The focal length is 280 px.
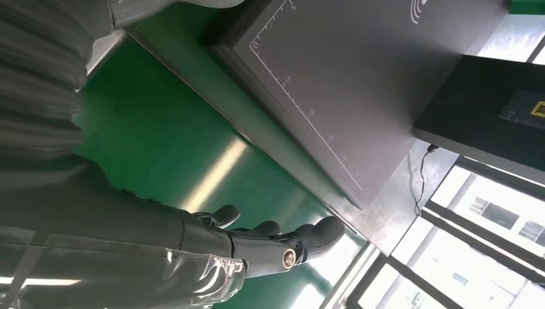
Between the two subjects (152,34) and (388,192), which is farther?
(388,192)

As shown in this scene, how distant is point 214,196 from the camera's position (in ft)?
0.986

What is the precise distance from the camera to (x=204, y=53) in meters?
0.220

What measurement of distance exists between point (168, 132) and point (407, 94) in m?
0.316

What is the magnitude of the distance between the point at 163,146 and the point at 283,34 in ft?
0.453

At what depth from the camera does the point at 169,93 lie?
8.92 inches

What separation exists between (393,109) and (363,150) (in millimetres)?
69

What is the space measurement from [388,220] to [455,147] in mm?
277

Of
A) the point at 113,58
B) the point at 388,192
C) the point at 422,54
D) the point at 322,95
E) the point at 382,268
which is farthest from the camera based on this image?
the point at 382,268

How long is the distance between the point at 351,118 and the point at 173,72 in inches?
7.90

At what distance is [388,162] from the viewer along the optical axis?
42.7cm

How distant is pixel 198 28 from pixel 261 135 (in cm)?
12.4

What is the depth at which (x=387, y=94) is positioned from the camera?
34.9cm

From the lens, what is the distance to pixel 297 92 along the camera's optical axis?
256mm

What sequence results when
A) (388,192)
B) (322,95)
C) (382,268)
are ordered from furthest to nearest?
(382,268), (388,192), (322,95)

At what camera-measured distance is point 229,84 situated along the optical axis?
245 millimetres

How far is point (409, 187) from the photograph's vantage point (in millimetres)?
625

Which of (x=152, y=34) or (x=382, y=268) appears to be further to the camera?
(x=382, y=268)

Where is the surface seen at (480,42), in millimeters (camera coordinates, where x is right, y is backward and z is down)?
(343, -450, -190)

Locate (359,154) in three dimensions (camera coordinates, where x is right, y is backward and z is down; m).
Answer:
(0.116, -0.365, -0.005)

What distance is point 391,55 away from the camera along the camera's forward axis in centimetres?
32.1

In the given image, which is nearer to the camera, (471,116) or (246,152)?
(246,152)

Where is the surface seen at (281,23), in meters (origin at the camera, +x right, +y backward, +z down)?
(0.007, -0.216, -0.105)
